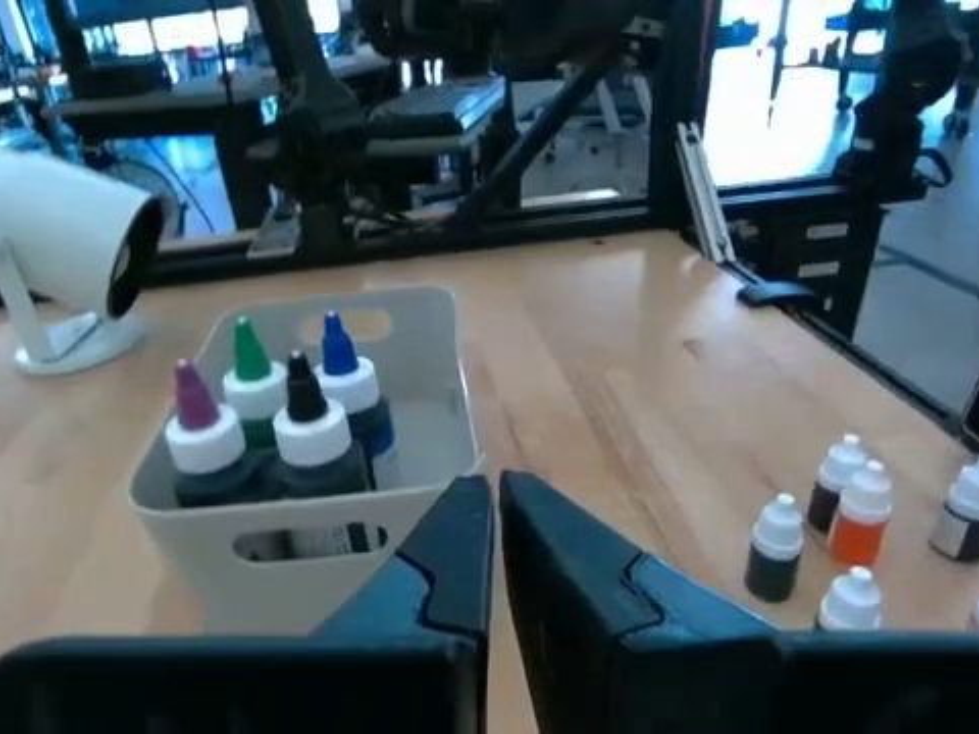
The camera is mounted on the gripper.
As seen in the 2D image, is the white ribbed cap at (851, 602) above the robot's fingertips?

no

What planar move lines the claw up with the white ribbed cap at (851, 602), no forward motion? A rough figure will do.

right: 0.13 m; down: 0.09 m

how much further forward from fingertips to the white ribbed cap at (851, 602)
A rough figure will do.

0.09 m

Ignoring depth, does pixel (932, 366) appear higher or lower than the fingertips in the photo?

higher

